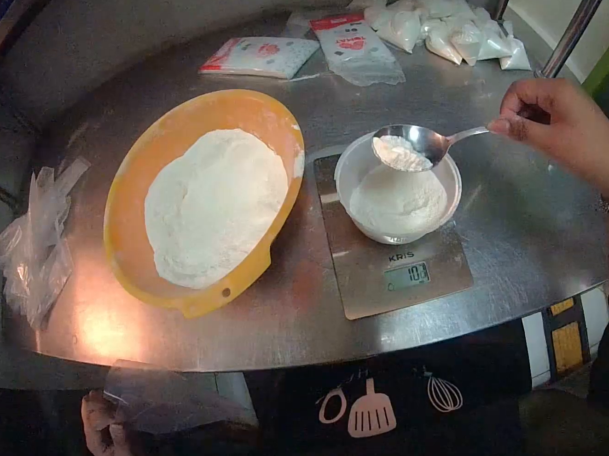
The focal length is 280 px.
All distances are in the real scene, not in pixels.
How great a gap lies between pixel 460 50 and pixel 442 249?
1.294 ft

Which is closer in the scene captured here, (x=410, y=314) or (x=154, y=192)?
(x=410, y=314)

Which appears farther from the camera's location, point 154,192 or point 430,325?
point 154,192

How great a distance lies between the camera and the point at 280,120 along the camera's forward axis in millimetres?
261

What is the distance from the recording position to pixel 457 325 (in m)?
0.25

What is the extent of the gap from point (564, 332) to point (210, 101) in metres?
1.57

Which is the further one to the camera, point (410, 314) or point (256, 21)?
point (256, 21)

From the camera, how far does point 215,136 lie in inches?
13.00

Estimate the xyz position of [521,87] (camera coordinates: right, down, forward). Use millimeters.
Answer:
(153, -109, 144)

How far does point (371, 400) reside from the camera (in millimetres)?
251

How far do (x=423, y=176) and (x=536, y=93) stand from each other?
156mm

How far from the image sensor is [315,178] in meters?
0.34

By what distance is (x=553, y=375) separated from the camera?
2.561 ft

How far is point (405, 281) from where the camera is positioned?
10.73 inches

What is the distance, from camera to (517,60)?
1.156 ft

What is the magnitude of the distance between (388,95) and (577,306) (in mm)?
1489

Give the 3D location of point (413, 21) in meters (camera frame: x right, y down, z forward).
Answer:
(0.174, -0.385, 0.388)

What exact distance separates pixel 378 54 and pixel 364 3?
222 mm

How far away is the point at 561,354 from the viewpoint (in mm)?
798

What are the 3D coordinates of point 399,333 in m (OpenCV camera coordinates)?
(0.094, 0.108, 0.263)

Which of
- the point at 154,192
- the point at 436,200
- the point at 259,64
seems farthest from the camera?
the point at 259,64

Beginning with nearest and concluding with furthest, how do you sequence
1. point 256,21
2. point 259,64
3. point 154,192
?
point 154,192, point 259,64, point 256,21

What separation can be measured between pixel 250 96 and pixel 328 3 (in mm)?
435
